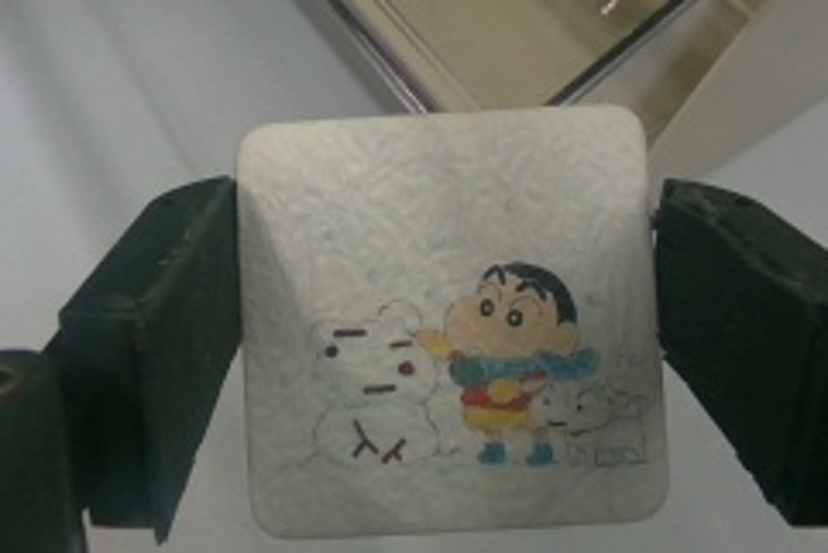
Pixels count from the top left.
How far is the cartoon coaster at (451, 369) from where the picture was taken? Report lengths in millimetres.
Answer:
83 millimetres
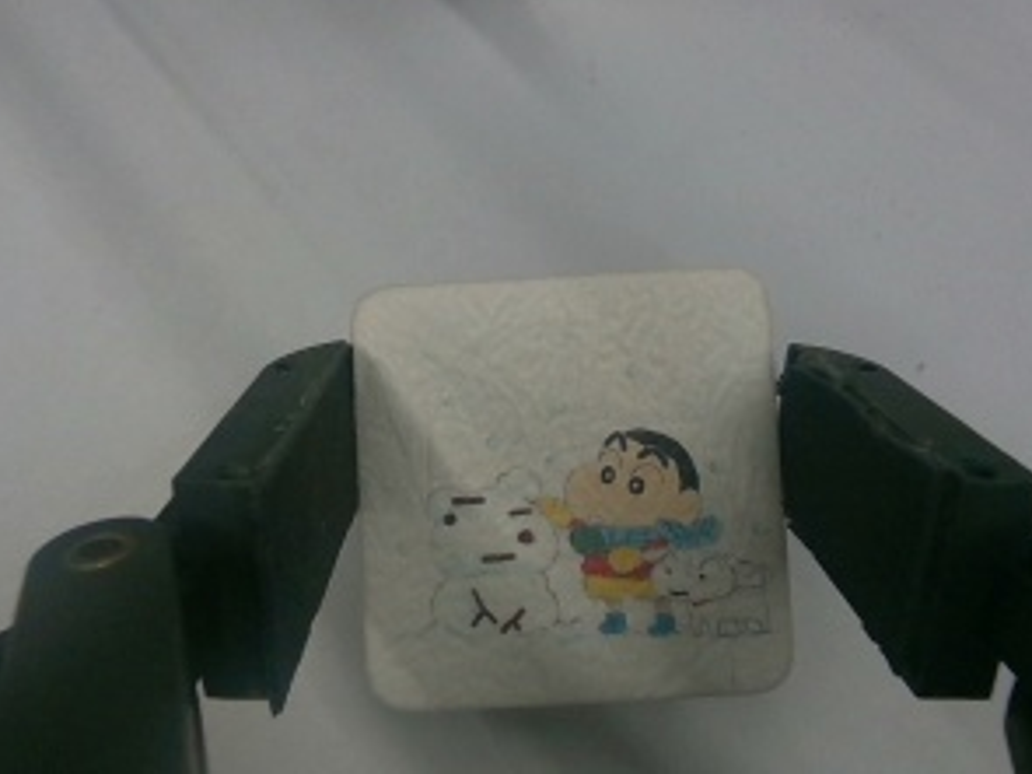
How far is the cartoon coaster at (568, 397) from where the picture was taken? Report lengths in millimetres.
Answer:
89 millimetres
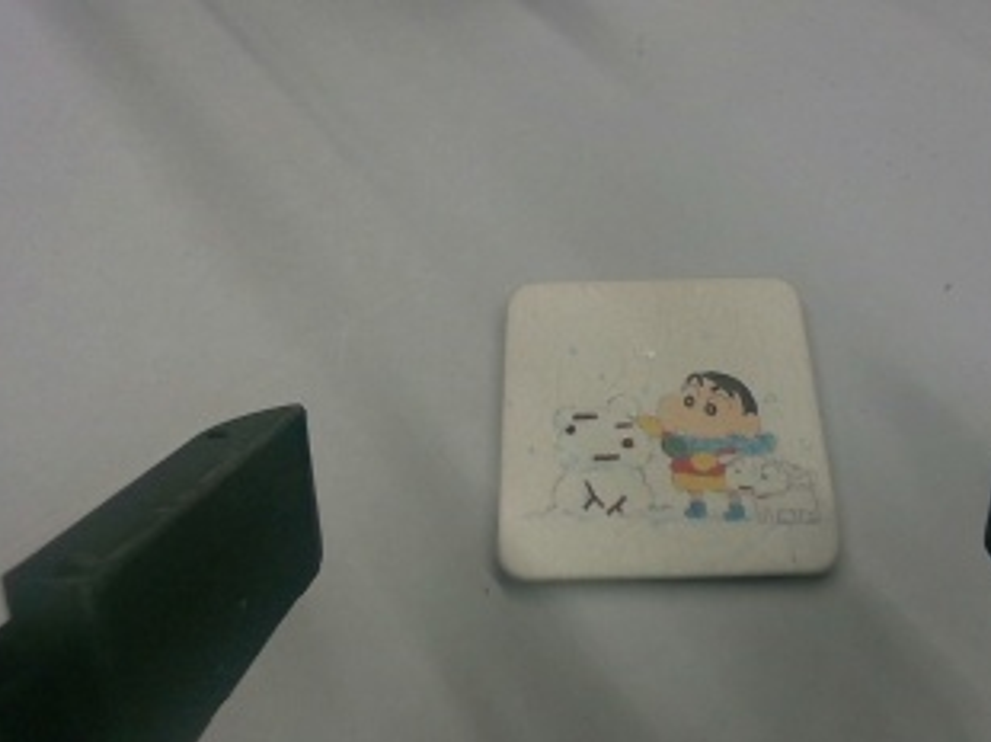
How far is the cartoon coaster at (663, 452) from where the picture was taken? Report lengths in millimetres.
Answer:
124 millimetres
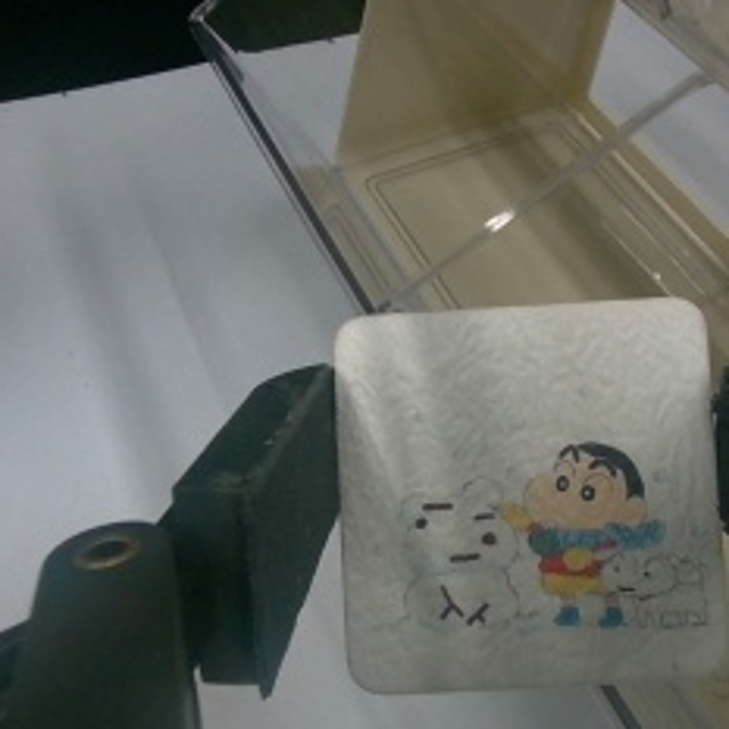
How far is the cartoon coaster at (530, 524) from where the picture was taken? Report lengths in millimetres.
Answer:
84 millimetres
